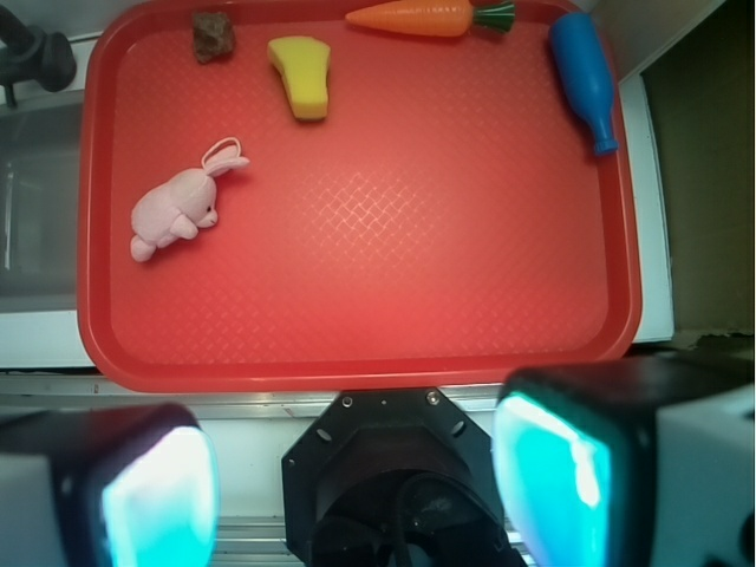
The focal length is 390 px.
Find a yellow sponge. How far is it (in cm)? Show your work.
Position in the image: (300, 58)
Endpoints: (299, 37), (299, 118)
Span in the image = 118 - 37 = 81 px
True span ~ 5.9 cm
Depth = focal length * true span / span in the image = 390 * 5.9 / 81 = 28.4 cm
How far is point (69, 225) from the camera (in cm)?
29.3
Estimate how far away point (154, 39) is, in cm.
29.3
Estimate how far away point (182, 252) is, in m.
0.283
